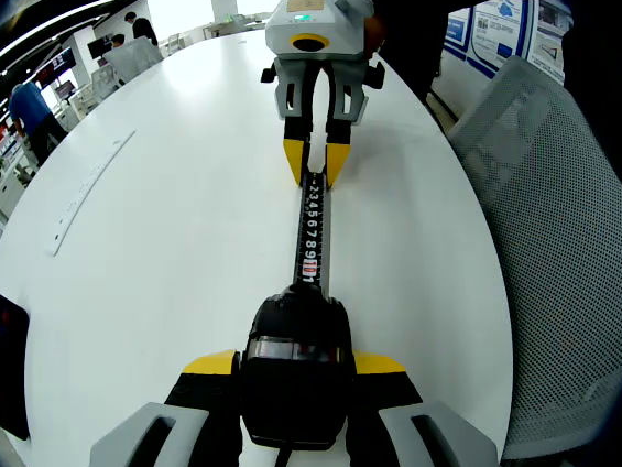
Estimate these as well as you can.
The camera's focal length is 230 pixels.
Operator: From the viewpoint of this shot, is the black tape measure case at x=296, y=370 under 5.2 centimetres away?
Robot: No.
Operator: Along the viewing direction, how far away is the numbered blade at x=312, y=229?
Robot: 20.2 centimetres.
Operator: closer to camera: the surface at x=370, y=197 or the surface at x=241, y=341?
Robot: The surface at x=241, y=341.
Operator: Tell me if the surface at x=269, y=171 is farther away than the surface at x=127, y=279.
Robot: Yes.
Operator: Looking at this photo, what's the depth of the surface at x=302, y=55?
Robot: 16.1 centimetres.
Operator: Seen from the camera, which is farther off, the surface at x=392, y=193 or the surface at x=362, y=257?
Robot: The surface at x=392, y=193.
